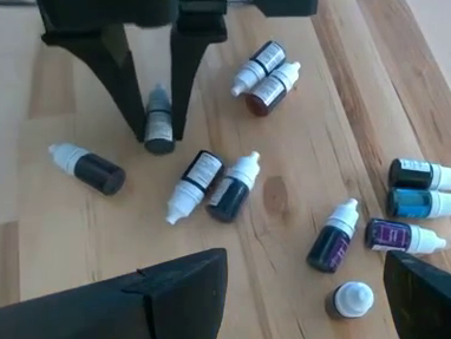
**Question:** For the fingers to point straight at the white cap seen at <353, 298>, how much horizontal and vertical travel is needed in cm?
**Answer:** 2.9 right, then 5.9 down

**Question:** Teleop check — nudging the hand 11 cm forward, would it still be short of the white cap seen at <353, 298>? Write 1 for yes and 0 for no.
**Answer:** 0

